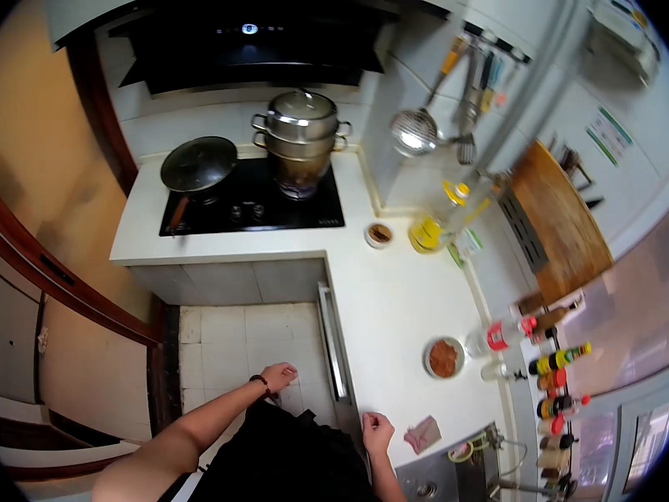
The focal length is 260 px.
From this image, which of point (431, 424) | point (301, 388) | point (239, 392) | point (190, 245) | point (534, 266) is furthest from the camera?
point (301, 388)

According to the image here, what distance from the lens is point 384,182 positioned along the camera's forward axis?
1036 millimetres

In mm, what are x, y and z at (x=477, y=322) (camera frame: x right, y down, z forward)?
(558, 280, 868)

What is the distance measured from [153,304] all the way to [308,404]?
1.084 m

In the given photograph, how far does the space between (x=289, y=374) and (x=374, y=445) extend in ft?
0.955

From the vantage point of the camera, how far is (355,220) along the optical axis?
1035mm

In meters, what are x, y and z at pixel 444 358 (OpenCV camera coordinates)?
(0.371, 0.361, 0.754)

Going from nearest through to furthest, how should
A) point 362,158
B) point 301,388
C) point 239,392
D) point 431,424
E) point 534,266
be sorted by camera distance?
point 239,392
point 534,266
point 431,424
point 362,158
point 301,388

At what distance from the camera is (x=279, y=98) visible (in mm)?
753

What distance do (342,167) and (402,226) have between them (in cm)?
40.2

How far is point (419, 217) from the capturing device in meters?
1.023

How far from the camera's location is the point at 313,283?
1259 mm

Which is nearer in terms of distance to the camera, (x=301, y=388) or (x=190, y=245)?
(x=190, y=245)

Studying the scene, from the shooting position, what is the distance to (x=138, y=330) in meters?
1.106

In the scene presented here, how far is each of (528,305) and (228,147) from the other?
132.4cm

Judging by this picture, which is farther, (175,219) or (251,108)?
(251,108)

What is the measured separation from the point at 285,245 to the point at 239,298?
0.607 m

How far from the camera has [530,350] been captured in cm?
68.1

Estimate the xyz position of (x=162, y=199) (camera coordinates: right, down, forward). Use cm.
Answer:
(-74.8, -22.0, 92.5)

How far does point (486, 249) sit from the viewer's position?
87.8cm

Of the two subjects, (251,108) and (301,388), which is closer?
(251,108)

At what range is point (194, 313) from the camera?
4.802ft

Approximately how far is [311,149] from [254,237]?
383 mm
